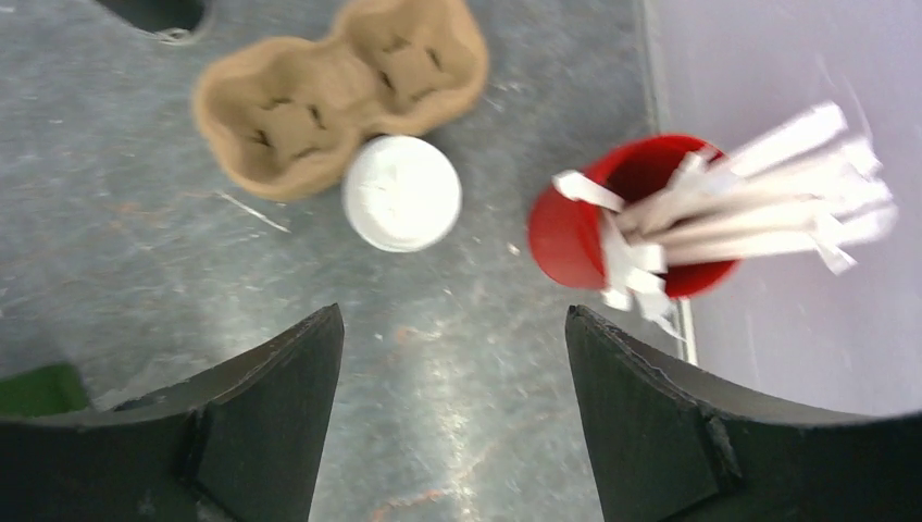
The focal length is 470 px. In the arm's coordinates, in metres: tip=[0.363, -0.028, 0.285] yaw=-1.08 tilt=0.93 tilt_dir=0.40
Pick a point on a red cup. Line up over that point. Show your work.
Red cup: at (571, 216)
Where the gripper would land: (421, 292)
Error right in the picture: about 0.097 m
Error up in the picture: about 0.052 m
Picture right, in the arm's axes = (cos(yaw), sin(yaw)) = (cos(-1.08), sin(-1.08)) = (0.471, -0.882)
Picture up, in the arm's axes = (-sin(yaw), cos(yaw)) = (0.882, 0.471)
Move = error right * picture right + error up * picture up = 0.097 * (0.471, -0.882) + 0.052 * (0.882, 0.471) = (0.092, -0.061) m
New position = tip + move = (0.363, -0.028) + (0.092, -0.061) = (0.455, -0.089) m
Distance to move = sqrt(0.092^2 + (-0.061)^2) = 0.110 m
Lined up before moving (within 0.02 m)? 0.110 >= 0.02, so no
